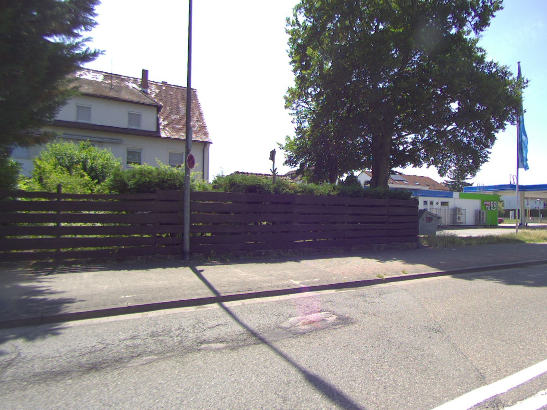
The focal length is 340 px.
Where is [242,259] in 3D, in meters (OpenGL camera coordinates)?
(-0.85, -1.47, -9.59)

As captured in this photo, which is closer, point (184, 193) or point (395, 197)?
point (184, 193)

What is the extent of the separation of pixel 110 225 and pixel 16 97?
10.3 ft

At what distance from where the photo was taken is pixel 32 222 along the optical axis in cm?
788

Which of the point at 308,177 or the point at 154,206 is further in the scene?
the point at 308,177

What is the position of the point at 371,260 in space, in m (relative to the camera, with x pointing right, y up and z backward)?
(2.82, -1.52, -9.48)

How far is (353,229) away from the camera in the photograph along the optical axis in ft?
41.9

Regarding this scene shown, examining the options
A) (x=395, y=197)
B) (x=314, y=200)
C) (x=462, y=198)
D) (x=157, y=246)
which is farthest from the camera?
(x=462, y=198)

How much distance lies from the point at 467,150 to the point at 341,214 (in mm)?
8459

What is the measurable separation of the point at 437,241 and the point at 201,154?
1998 centimetres

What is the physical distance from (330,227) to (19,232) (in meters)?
8.31

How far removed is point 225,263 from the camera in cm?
864

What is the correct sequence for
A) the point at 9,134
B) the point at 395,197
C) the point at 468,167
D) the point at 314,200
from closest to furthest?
1. the point at 9,134
2. the point at 314,200
3. the point at 395,197
4. the point at 468,167

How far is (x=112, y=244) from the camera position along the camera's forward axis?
28.0 ft

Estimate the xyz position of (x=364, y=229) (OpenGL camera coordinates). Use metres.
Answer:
(3.33, -0.86, -12.08)

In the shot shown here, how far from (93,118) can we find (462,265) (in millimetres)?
25258

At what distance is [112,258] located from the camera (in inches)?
334

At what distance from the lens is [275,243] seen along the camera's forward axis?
1045 cm

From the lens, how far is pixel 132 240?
28.6ft

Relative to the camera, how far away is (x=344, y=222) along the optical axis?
465 inches

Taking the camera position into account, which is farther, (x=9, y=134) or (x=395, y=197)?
(x=395, y=197)

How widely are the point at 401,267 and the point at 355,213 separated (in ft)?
14.0

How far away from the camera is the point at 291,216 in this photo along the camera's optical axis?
35.0ft
